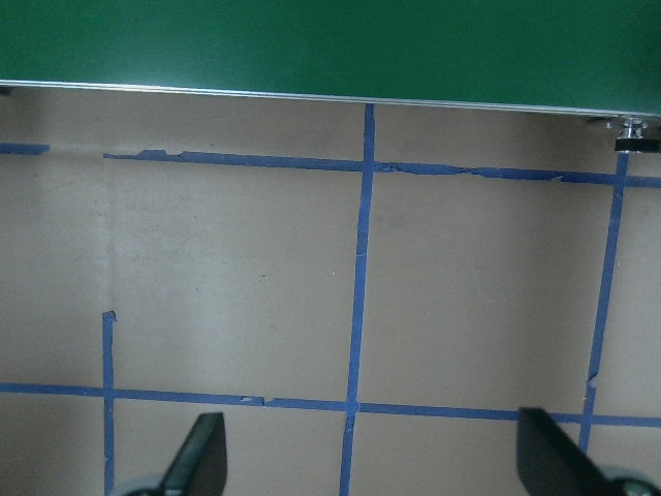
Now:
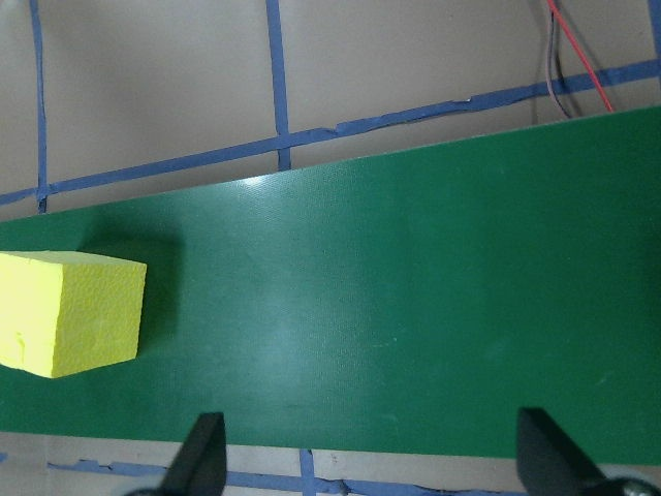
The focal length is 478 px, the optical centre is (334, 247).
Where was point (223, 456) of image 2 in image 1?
on the gripper
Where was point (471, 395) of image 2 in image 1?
[532, 74]
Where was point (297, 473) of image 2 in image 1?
[358, 161]
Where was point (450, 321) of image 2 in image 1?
[528, 28]
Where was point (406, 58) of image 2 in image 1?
out of view
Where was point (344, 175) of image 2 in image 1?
out of view
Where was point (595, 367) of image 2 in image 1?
[601, 62]
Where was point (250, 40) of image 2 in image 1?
out of view
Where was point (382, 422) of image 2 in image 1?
[474, 88]
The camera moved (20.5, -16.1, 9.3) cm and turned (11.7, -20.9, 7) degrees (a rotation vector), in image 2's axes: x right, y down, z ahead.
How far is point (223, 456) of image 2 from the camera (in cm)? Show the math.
In image 1: it moves with the camera, so can't triangulate
Estimated depth: about 14.4 cm
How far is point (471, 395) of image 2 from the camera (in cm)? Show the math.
In image 1: (532, 74)
Lens distortion: small
With the camera's turn undone = (532, 74) rotated by (-11.7, 20.9, -7) degrees = (738, 112)
Parallax in y = 112 - 395 = -283 px
Pixels from centre = 112 - 247 = -135 px
Depth = (focal length * move down - pixels from centre * move ahead) / parallax = (478 * (-16.1) - (-135) * 9.3) / (-283) = (-7695.8 - (-1255.5)) / (-283) = -6440.3 / (-283) = 22.8 cm
